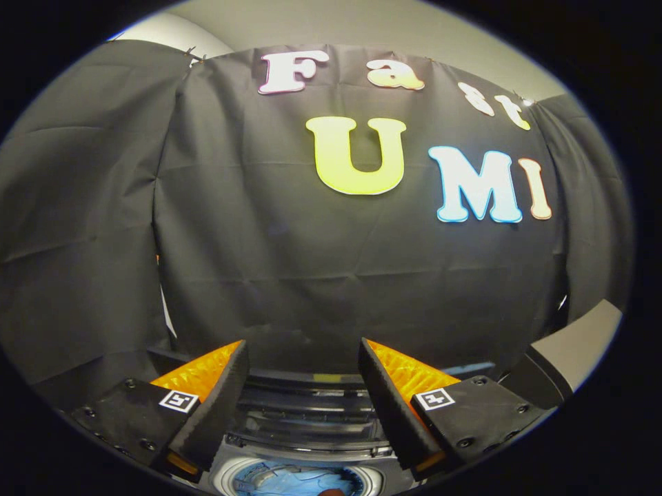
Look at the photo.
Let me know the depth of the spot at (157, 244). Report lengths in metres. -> The spot at (157, 244) sits about 0.505 metres away.
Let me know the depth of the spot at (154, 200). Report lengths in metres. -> The spot at (154, 200) sits about 0.495 metres away.
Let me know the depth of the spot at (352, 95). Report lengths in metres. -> The spot at (352, 95) sits about 0.624 metres away.
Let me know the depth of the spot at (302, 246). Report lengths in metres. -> The spot at (302, 246) sits about 0.650 metres away.
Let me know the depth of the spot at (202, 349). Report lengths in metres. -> The spot at (202, 349) sits about 0.583 metres away.
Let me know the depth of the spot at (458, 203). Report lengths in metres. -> The spot at (458, 203) sits about 0.654 metres away.
